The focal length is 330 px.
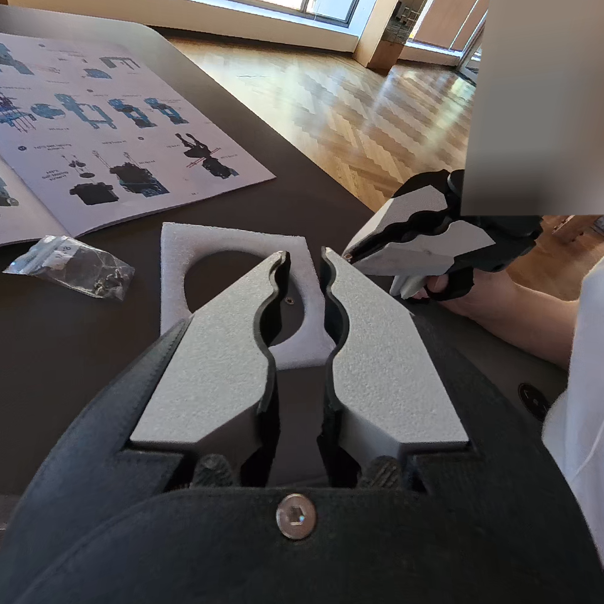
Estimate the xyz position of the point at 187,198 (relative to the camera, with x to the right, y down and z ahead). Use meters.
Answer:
(-0.100, -0.092, 0.290)

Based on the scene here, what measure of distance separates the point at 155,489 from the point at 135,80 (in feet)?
1.51

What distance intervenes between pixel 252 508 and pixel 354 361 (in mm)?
39

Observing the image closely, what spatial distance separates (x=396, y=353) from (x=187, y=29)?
177.62 inches

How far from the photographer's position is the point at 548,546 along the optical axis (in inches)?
2.03

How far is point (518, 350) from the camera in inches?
13.41

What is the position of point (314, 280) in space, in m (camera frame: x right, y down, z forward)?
(0.011, -0.018, 0.269)

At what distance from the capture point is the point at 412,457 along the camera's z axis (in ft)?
0.21

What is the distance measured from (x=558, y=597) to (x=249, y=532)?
0.134 feet

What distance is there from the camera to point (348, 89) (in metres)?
4.10

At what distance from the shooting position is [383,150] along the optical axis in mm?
3267

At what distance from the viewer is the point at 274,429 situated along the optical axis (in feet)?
0.64

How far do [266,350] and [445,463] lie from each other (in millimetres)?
46

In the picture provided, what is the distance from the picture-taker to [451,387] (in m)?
0.07

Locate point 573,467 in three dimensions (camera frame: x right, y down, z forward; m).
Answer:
(0.182, 0.110, 0.228)

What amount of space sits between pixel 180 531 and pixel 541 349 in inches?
15.13

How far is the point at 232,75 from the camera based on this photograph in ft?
9.99

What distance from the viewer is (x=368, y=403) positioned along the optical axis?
0.07m
